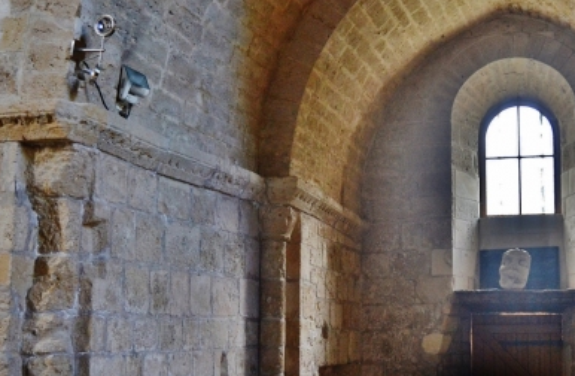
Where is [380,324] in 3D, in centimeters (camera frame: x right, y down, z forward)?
(87, 127, 787)

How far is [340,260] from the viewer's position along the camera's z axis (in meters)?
7.49

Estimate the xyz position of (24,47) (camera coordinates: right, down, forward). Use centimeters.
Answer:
(-130, -69, 443)

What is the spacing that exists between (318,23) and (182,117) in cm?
159

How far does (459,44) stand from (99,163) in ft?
14.5

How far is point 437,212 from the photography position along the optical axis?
25.9 ft

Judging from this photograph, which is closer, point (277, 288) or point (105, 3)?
point (105, 3)

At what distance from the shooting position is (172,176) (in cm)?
524

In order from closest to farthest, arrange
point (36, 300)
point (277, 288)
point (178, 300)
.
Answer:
point (36, 300)
point (178, 300)
point (277, 288)

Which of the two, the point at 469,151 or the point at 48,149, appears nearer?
the point at 48,149

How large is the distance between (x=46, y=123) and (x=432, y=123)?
4503 millimetres

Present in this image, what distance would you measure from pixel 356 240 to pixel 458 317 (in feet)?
3.85

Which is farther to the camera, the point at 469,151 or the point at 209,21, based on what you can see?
the point at 469,151

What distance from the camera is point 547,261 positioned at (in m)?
7.86

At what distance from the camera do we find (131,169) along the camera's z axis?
4.87 meters

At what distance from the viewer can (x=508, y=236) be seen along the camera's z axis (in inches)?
318

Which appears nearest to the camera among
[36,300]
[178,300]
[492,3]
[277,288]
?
[36,300]

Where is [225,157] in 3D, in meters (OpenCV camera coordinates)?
(-0.42, -0.21, 5.95)

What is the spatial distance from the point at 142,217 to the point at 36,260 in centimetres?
74

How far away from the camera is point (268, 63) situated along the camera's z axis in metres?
6.45

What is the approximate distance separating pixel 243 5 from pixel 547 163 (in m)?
3.73

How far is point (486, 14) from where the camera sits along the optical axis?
7747 millimetres

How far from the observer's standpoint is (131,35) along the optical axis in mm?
4920
